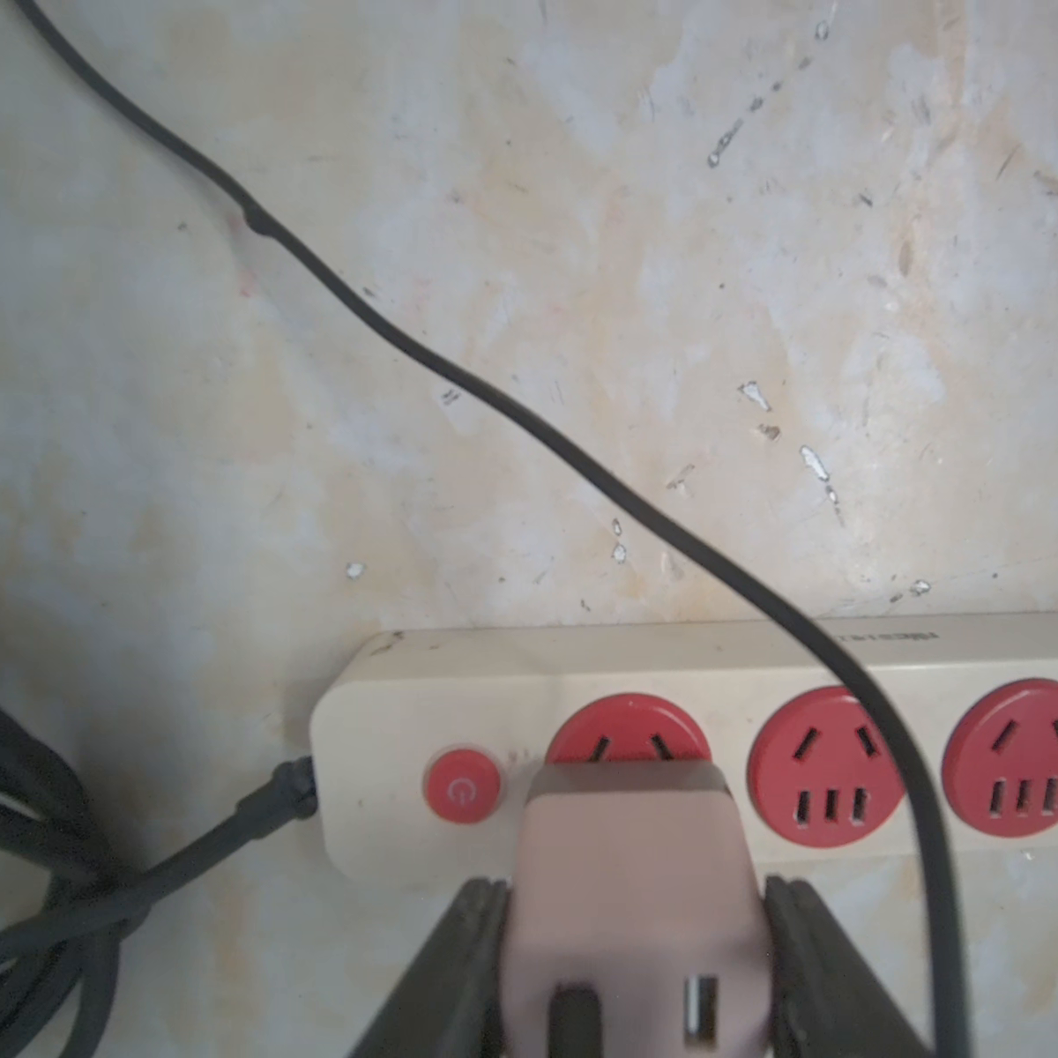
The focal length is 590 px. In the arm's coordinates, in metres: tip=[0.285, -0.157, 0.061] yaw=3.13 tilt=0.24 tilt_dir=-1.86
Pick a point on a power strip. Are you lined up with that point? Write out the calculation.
Power strip: at (942, 653)
Where the gripper would land: (616, 892)
Offset right in the picture: about 0.074 m
Offset up in the picture: about 0.021 m
Picture right, in the arm's axes = (cos(yaw), sin(yaw)) = (cos(3.13), sin(3.13)) = (-1.000, 0.012)
Picture up, in the arm's axes = (-sin(yaw), cos(yaw)) = (-0.012, -1.000)
Move = offset right * picture right + offset up * picture up = 0.074 * (-1.000, 0.012) + 0.021 * (-0.012, -1.000) = (-0.074, -0.020) m
Target = tip + move = (0.285, -0.157) + (-0.074, -0.020) = (0.211, -0.177) m
Distance to move = sqrt((-0.074)^2 + (-0.020)^2) = 0.077 m
Lined up (within 0.02 m)? 0.077 >= 0.02, so no
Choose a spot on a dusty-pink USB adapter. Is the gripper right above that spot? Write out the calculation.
Dusty-pink USB adapter: at (622, 843)
Where the gripper would land: (616, 892)
Offset right in the picture: about 0.001 m
Offset up in the picture: about 0.011 m
Picture right, in the arm's axes = (cos(yaw), sin(yaw)) = (cos(3.13), sin(3.13)) = (-1.000, 0.012)
Picture up, in the arm's axes = (-sin(yaw), cos(yaw)) = (-0.012, -1.000)
Move = offset right * picture right + offset up * picture up = 0.001 * (-1.000, 0.012) + 0.011 * (-0.012, -1.000) = (-0.001, -0.011) m
Target = tip + move = (0.285, -0.157) + (-0.001, -0.011) = (0.284, -0.168) m
Distance to move = sqrt((-0.001)^2 + (-0.011)^2) = 0.011 m
Lined up (within 0.02 m)? 0.011 < 0.02, so yes
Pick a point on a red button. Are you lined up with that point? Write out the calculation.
Red button: at (462, 787)
Where the gripper would land: (616, 892)
Offset right in the picture: about -0.028 m
Offset up in the picture: about 0.003 m
Picture right, in the arm's axes = (cos(yaw), sin(yaw)) = (cos(3.13), sin(3.13)) = (-1.000, 0.012)
Picture up, in the arm's axes = (-sin(yaw), cos(yaw)) = (-0.012, -1.000)
Move = offset right * picture right + offset up * picture up = -0.028 * (-1.000, 0.012) + 0.003 * (-0.012, -1.000) = (0.028, -0.003) m
Target = tip + move = (0.285, -0.157) + (0.028, -0.003) = (0.313, -0.160) m
Distance to move = sqrt(0.028^2 + (-0.003)^2) = 0.028 m
Lined up (within 0.02 m)? 0.028 >= 0.02, so no
